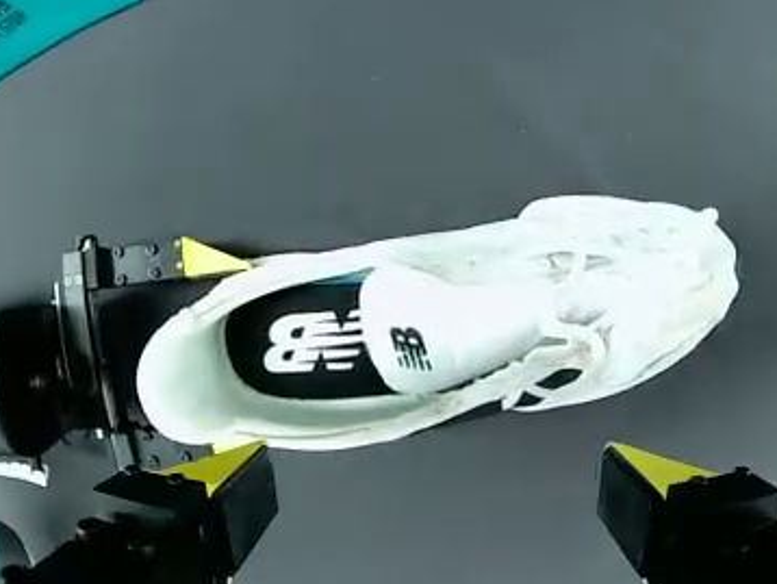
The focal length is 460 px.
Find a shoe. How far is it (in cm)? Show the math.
Location: (558, 305)
Opposite edges: (417, 237), (456, 415)
Apparent size = sqrt((456 - 417)^2 + (415 - 237)^2) = 182 px
Real size ≈ 7.1 cm
Distance from the camera = focal length * real size / apparent size = 460 * 7.1 / 182 = 17.9 cm
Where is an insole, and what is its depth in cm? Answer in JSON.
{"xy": [298, 346], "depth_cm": 21.2}
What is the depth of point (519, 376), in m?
0.174
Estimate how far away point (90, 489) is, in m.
0.247
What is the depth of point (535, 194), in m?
0.254
